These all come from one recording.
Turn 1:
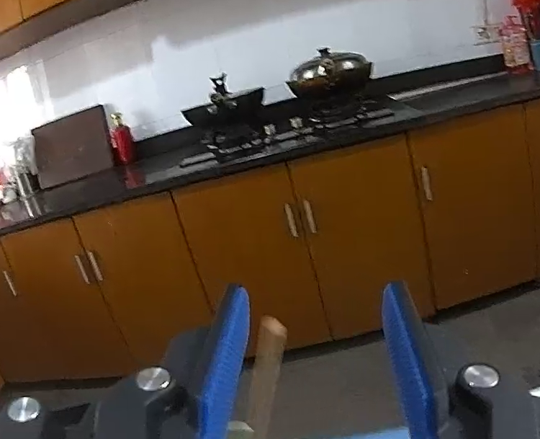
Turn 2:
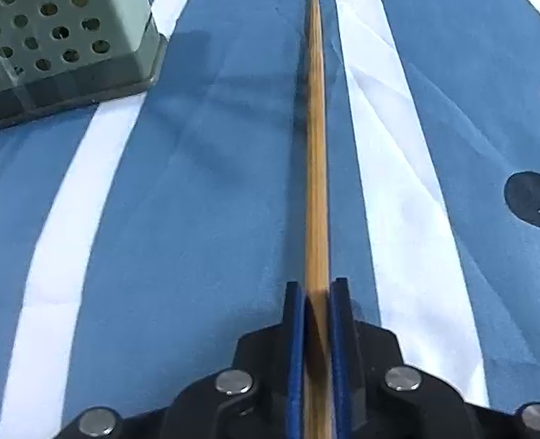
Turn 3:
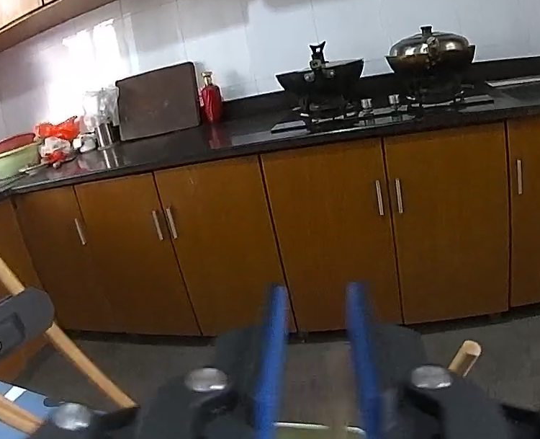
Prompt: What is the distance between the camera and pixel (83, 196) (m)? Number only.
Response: 1.58

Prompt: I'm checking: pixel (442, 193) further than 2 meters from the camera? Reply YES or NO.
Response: NO

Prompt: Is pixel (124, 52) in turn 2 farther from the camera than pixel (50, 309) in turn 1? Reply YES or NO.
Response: NO

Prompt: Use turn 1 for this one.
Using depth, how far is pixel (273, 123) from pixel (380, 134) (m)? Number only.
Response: 0.41

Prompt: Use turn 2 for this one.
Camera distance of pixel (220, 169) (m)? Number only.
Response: 0.18

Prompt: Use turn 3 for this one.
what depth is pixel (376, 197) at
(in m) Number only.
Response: 1.32

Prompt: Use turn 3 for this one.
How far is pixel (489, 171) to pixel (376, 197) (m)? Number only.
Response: 0.36

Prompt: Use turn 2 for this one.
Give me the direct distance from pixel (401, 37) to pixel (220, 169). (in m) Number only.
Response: 0.12

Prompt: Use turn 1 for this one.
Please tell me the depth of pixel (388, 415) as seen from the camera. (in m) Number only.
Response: 1.19

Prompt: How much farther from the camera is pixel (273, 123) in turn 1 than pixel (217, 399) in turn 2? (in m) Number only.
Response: 1.47

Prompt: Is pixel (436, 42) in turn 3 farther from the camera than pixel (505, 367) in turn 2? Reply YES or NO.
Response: YES

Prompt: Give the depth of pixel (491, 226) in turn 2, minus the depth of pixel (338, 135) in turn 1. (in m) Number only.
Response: -1.17

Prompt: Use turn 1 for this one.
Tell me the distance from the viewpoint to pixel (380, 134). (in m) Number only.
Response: 1.29

